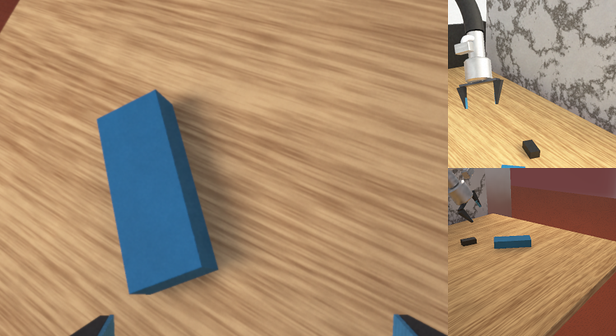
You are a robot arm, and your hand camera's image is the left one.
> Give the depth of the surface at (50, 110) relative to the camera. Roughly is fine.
About 42cm.
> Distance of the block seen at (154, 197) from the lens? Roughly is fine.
About 31cm.
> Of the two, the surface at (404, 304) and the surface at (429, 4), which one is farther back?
The surface at (429, 4).
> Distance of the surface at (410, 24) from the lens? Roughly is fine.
About 31cm.
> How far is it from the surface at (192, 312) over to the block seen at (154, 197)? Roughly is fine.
About 9cm.
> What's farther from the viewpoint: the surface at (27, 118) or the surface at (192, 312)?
The surface at (27, 118).
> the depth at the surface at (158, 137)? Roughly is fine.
About 32cm.
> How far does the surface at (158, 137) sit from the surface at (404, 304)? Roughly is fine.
About 21cm.
